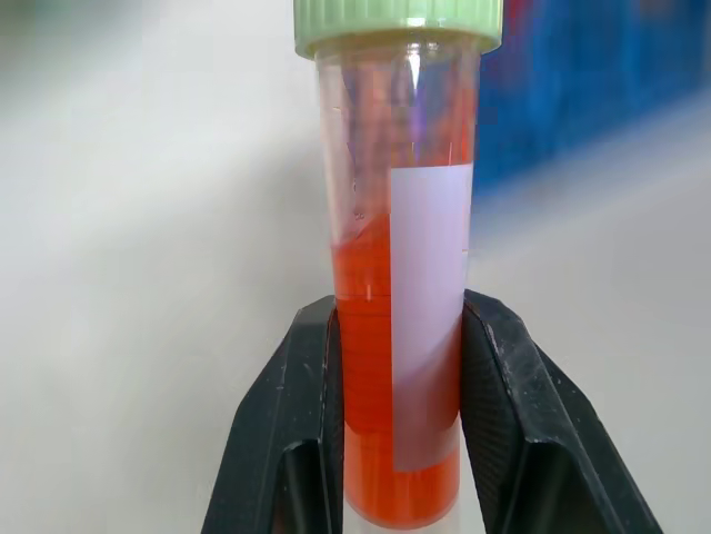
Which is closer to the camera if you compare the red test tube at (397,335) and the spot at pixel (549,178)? The red test tube at (397,335).
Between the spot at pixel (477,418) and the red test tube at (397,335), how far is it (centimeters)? 1.9 cm.
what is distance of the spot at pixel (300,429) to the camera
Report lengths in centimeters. 5.9 cm.
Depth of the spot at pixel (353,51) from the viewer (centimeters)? 6.6 cm.
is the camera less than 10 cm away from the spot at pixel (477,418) Yes.
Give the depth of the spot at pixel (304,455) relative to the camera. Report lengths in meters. 0.058 m.
